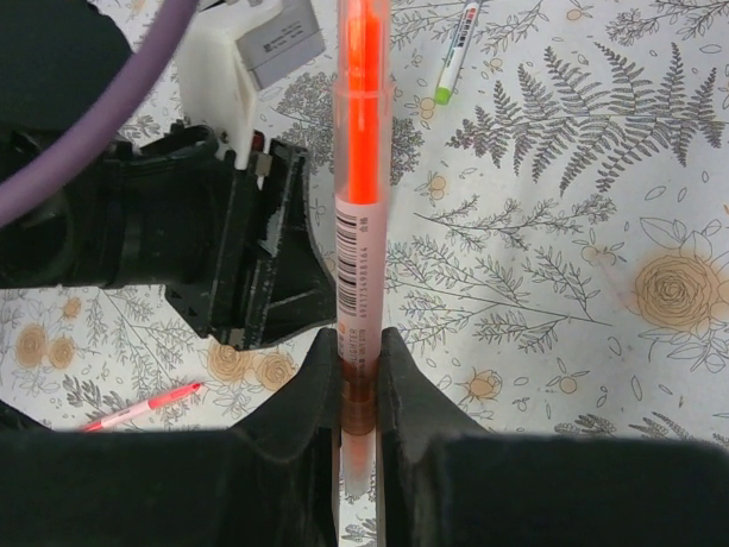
* **the pink-red pen at x=360, y=163 observed depth:** 9 centimeters
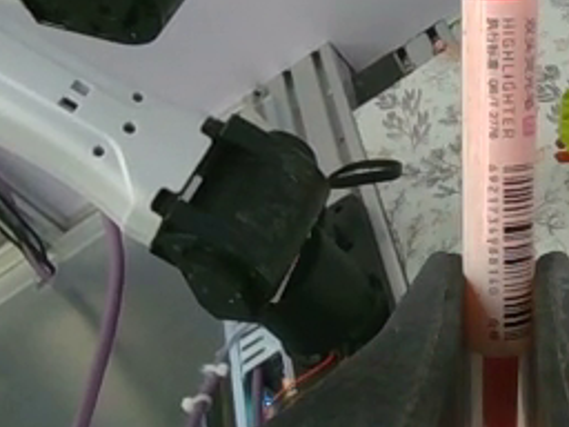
* **the red pen at x=503, y=32 observed depth:** 12 centimeters
